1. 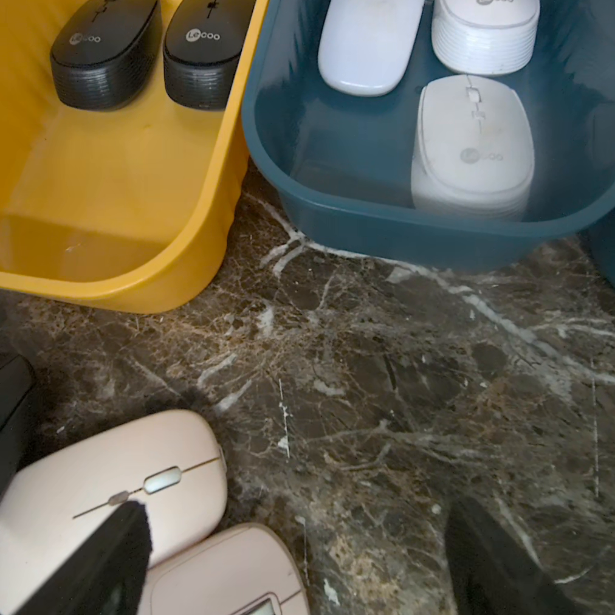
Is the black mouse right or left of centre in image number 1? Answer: left
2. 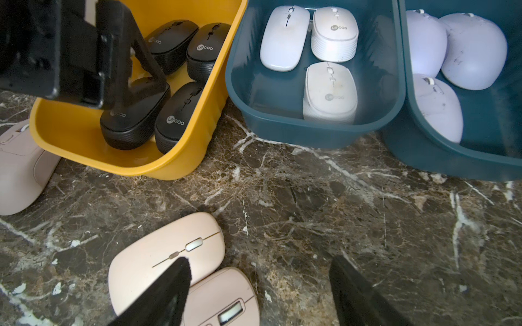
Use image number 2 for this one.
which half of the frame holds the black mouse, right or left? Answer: left
